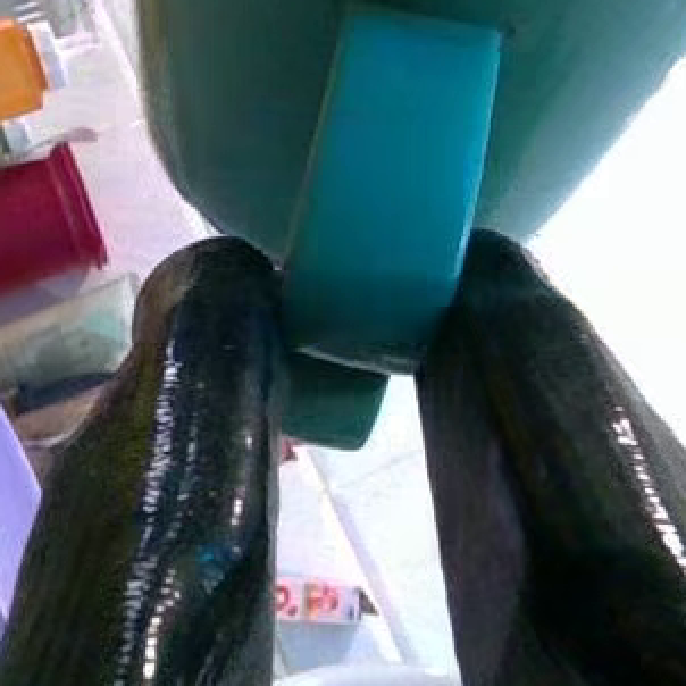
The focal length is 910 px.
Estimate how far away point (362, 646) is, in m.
0.60
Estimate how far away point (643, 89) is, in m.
0.10
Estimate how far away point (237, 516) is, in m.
0.06
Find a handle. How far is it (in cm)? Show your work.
Pixel: (398, 148)
Edges: (295, 211), (464, 247)
Span in the image = sqrt((464 - 295)**2 + (247 - 211)**2) = 173 px
True span ~ 1.5 cm
Depth = focal length * true span / span in the image = 910 * 1.5 / 173 = 7.9 cm
